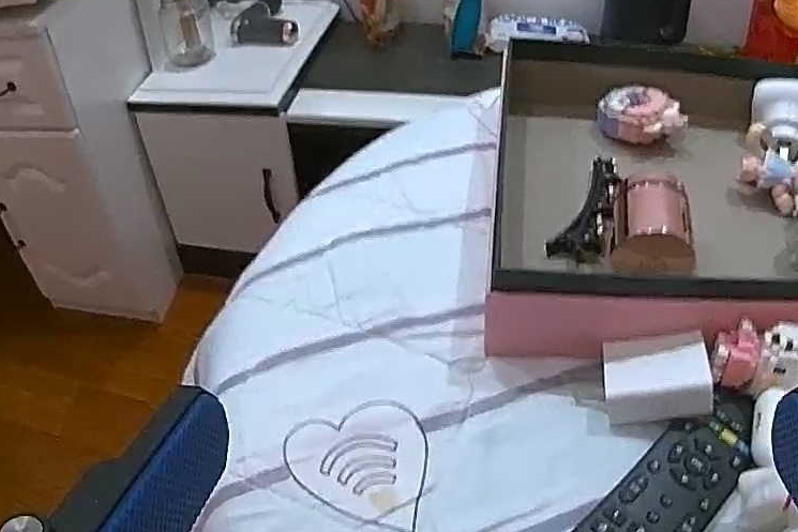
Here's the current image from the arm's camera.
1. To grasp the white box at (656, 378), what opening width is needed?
About 4.9 cm
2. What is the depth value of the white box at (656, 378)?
About 28.6 cm
